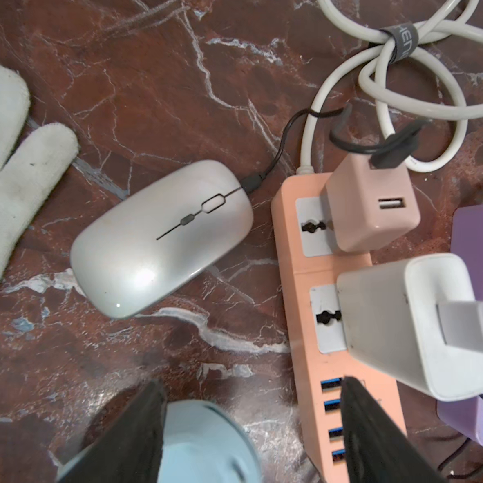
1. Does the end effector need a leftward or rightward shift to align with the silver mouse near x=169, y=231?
Left.
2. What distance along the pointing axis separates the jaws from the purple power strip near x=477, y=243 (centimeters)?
11.7 centimeters.
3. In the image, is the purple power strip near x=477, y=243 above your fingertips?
Yes.
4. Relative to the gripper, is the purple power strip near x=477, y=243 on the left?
No.
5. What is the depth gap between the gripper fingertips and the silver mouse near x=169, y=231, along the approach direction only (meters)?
0.079 meters.
